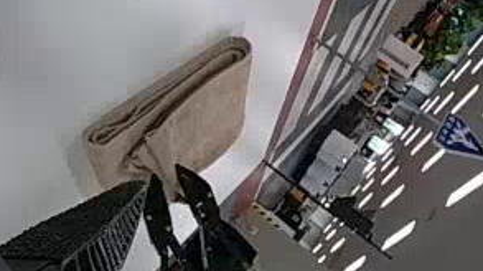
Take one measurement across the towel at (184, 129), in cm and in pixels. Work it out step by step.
Real size ≈ 20.6 cm
Endpoints: (101, 183), (246, 91)
Size in the image = √((246 - 101)² + (183 - 91)²) = 172 px
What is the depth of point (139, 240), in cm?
61.6
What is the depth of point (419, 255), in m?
5.141
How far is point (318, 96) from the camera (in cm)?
587.1
